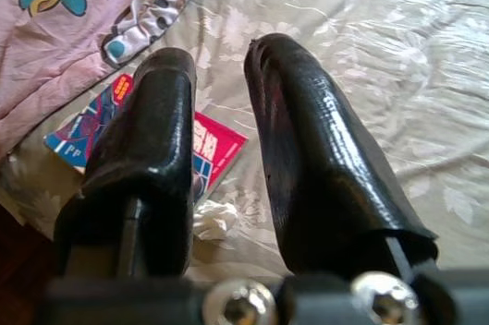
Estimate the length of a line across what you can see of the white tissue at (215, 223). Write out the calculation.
Actual size ~ 3.9 cm
Opposite edges: (215, 202), (215, 239)
Size in the image = 239 - 202 = 37 px
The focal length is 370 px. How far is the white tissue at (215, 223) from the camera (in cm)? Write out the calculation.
Depth = focal length * actual size / size in the image = 370 * 3.9 / 37 = 39.0 cm
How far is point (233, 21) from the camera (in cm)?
61.0
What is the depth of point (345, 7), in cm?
62.4
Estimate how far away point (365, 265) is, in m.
0.073
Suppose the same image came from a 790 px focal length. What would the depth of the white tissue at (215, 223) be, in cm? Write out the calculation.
Depth = focal length * actual size / size in the image = 790 * 3.9 / 37 = 83.3 cm
